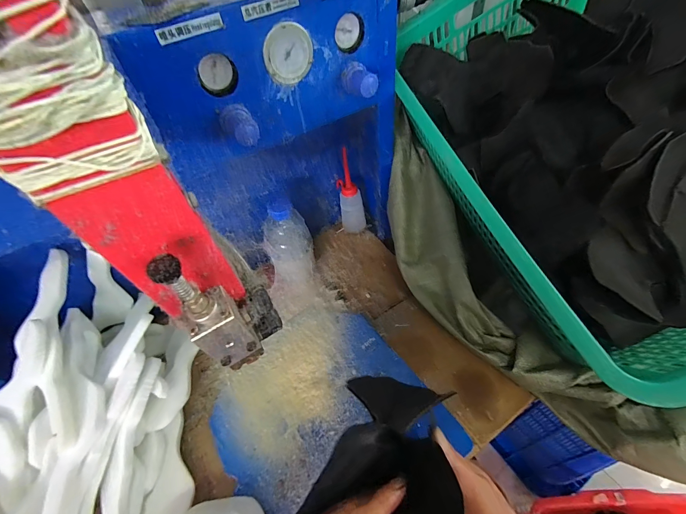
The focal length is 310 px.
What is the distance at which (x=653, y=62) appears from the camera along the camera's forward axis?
0.430 m

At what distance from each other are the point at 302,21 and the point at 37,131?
0.990ft

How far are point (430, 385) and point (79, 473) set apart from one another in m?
0.461

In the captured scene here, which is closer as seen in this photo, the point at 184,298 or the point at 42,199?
the point at 42,199

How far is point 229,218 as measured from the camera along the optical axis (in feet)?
1.881

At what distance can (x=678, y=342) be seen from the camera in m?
0.359

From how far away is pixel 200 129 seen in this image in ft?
1.168

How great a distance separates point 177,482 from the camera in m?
0.412

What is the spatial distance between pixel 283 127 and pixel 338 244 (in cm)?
32.1

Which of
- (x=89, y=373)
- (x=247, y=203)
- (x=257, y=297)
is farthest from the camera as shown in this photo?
(x=247, y=203)

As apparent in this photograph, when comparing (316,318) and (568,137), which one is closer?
(568,137)

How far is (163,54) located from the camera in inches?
11.67

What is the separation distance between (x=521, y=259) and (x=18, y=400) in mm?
632

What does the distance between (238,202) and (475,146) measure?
1.362 ft

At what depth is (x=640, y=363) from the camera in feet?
1.115

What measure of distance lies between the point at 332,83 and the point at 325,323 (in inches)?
14.86

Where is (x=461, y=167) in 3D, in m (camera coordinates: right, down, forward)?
(0.144, -0.109, 0.384)

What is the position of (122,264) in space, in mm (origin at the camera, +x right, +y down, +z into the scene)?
(-139, 5, 199)

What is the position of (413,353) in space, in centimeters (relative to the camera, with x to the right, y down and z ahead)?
(11.5, 15.6, 51.1)

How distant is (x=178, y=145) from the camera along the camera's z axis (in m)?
0.358

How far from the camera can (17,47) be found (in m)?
0.115

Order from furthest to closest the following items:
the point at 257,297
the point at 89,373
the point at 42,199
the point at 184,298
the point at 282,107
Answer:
the point at 89,373, the point at 282,107, the point at 257,297, the point at 184,298, the point at 42,199

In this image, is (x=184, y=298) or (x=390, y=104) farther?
(x=390, y=104)
